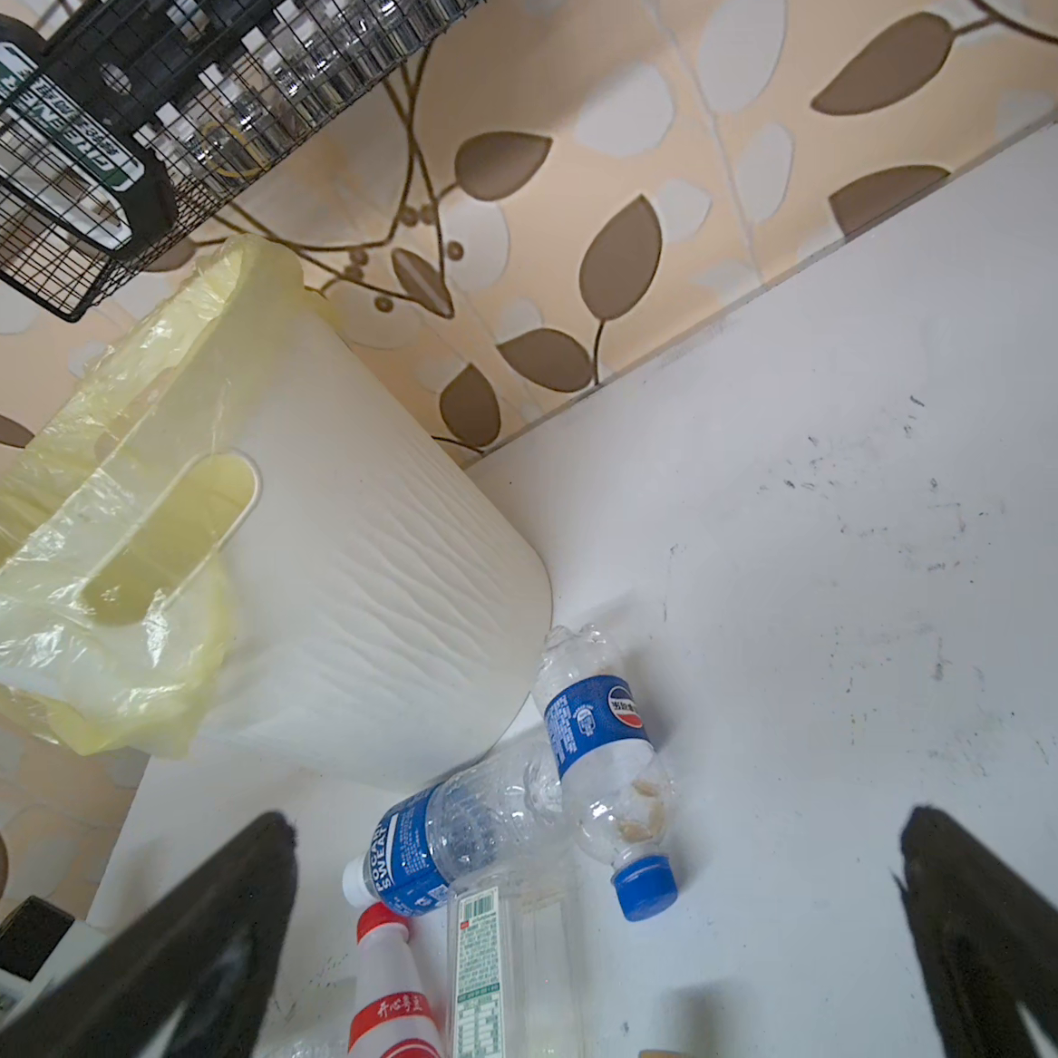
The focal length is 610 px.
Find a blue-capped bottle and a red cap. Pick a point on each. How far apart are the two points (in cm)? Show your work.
Blue-capped bottle: at (618, 799), depth ≈ 33.0 cm
Red cap: at (376, 916), depth ≈ 39.7 cm
Gap across the image ≈ 18.5 cm
Depth gap = 39.7 − 33.0 = 6.7 cm
Straight-line distance = √(gap across the image² + depth gap²) = √(18.5² + 6.7²) = 19.7 cm
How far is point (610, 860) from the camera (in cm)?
32.7
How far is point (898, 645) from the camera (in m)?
0.341
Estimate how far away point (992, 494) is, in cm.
35.8
